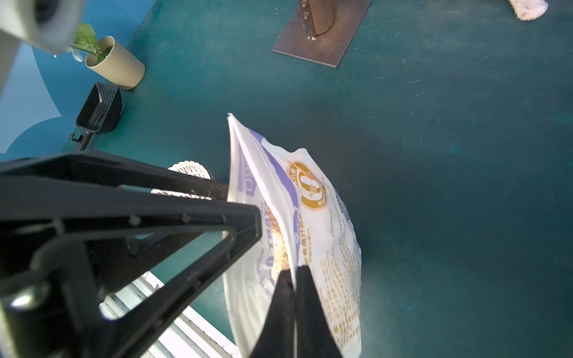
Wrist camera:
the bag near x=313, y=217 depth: 12.4 centimeters
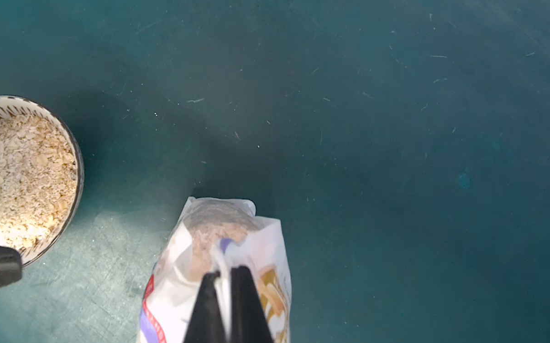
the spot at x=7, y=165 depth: 19.6 centimeters
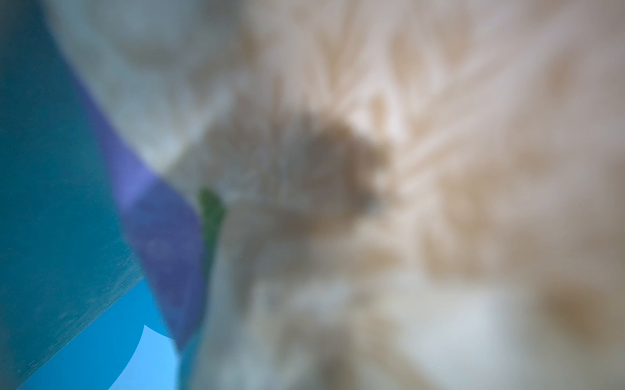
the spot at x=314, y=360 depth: 8.3 centimeters
